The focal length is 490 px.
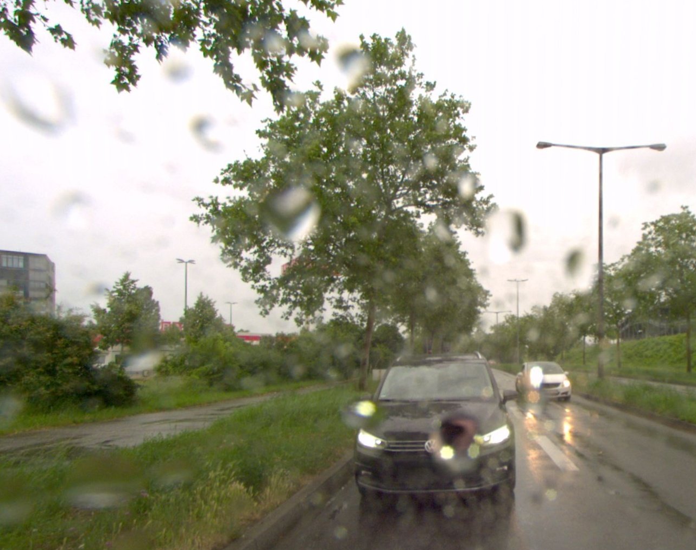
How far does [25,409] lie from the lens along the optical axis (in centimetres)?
1446

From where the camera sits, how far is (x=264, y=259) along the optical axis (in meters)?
18.0

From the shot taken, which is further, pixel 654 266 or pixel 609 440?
pixel 654 266

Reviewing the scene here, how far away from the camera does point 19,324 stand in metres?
15.5

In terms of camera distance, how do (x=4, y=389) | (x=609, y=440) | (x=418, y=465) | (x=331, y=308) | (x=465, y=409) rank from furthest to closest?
(x=331, y=308) → (x=4, y=389) → (x=609, y=440) → (x=465, y=409) → (x=418, y=465)

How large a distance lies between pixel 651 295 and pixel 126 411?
28172 mm

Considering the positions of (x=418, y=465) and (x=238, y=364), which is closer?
(x=418, y=465)

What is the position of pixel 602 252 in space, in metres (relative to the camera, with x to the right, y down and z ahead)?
(10.20, -1.08, 18.46)

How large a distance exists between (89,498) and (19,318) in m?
11.5

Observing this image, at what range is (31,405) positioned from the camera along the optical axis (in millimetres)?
14635

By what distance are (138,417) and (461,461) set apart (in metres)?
13.3

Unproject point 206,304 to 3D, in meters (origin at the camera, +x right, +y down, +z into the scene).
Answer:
(-9.32, 2.34, 38.58)

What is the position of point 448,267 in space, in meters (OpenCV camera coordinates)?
(6.43, -0.52, 30.81)

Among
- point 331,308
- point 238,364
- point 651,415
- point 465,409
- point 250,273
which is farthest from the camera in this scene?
point 238,364

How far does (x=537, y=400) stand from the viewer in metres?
16.9

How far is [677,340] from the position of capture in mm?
64976

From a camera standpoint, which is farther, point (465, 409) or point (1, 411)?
point (1, 411)

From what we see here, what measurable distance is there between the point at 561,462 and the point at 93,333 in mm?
13760

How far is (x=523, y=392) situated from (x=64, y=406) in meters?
13.8

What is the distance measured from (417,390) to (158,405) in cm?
1270

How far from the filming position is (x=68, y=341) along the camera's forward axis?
52.2ft

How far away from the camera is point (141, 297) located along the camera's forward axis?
30.9 m

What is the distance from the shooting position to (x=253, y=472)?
5800mm
